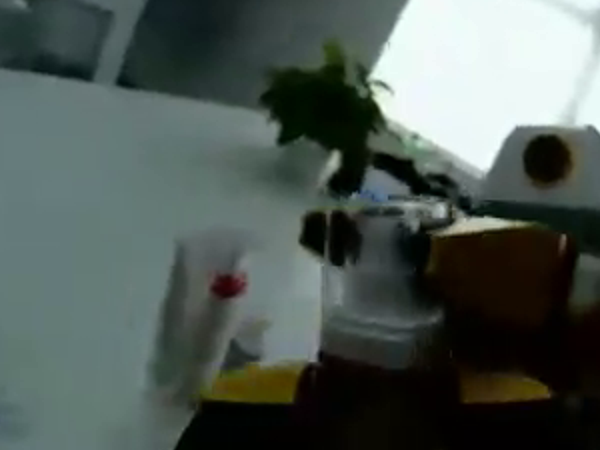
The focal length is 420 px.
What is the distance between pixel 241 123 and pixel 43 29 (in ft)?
3.544

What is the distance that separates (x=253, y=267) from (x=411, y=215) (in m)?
0.584

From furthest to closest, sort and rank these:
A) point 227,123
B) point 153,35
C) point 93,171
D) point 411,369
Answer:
1. point 153,35
2. point 227,123
3. point 93,171
4. point 411,369

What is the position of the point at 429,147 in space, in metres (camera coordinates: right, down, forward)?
(0.698, -0.420, 2.200)

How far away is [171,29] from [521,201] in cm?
348.9

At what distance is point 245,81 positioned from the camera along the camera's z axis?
282.2 cm

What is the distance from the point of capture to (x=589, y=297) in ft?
0.347

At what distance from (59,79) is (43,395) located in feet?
3.283

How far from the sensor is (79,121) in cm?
84.3

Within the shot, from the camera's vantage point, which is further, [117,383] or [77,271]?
[77,271]

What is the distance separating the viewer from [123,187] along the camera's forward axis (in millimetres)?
696

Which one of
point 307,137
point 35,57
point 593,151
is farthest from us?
point 35,57

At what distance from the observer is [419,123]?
2296 mm

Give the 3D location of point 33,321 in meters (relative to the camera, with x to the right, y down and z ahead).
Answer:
(-0.276, 0.103, 0.365)

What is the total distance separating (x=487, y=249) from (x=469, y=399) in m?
0.034

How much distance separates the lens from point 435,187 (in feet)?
4.973

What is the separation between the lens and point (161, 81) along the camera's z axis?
319.0 centimetres

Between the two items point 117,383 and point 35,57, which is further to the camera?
point 35,57

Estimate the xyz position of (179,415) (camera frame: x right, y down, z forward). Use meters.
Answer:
(-0.119, 0.179, 0.362)

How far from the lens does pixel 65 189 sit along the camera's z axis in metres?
0.595

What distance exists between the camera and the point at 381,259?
0.316ft

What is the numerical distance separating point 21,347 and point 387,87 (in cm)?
114.9

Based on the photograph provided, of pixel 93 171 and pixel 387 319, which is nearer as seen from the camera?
pixel 387 319
